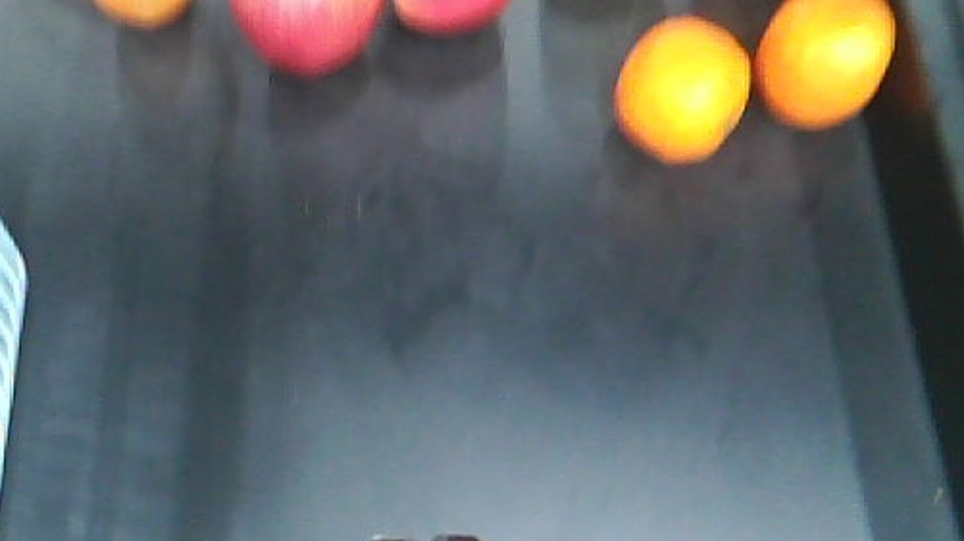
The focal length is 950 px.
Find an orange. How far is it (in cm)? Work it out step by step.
Position in the image: (830, 39)
Opposite edges: (768, 24), (880, 80)
Size in the image = √((880 - 768)² + (80 - 24)²) = 125 px
Physical size ≈ 7.1 cm
Distance = focal length · physical size / size in the image = 950 · 7.1 / 125 = 54.0 cm
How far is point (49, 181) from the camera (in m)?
0.59
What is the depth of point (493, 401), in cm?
52.6
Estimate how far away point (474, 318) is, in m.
0.55
